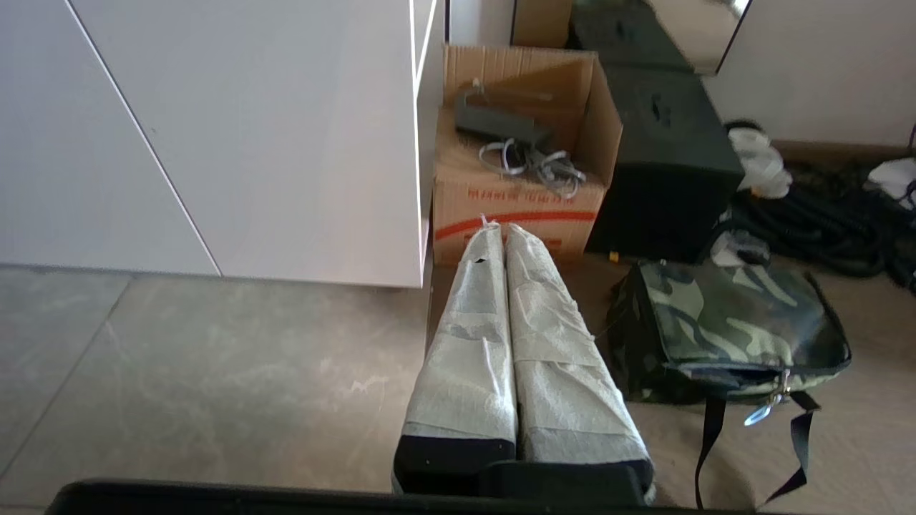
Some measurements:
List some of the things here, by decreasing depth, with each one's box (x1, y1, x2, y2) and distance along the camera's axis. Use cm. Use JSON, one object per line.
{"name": "black hose", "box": [731, 188, 885, 278], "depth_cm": 106.9}
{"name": "black box", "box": [570, 0, 694, 74], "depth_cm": 106.1}
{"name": "cardboard box", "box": [433, 46, 623, 265], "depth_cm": 95.0}
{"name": "black box", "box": [586, 67, 744, 263], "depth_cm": 84.7}
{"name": "camouflage bag", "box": [608, 263, 851, 508], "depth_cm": 71.2}
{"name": "white cabinet", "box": [0, 0, 216, 275], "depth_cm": 66.8}
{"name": "white cabinet", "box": [73, 0, 444, 286], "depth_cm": 58.7}

